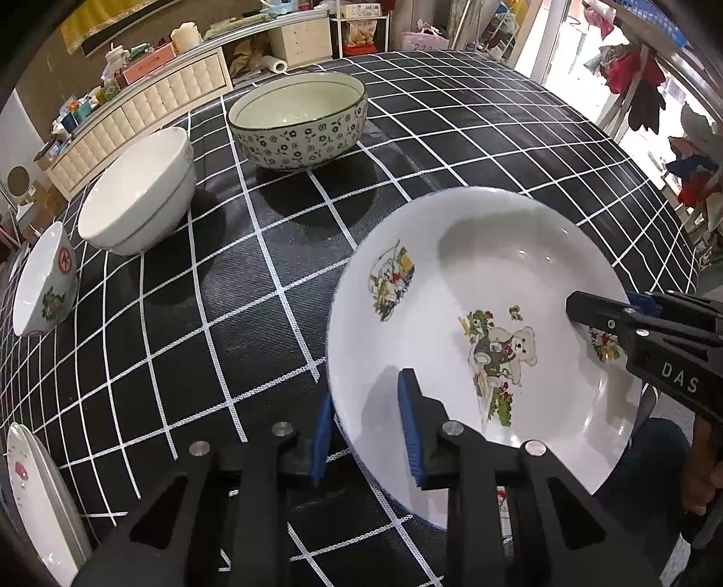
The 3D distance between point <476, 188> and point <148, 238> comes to 21.1 centimetres.
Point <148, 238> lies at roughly 14.3 centimetres from the camera.
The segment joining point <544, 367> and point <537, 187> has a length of 15.8 centimetres.
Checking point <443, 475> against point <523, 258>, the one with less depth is point <443, 475>.
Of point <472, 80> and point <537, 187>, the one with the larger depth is point <472, 80>.
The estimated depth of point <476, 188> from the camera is 13.5 centimetres.
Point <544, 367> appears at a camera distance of 12.8 centimetres.
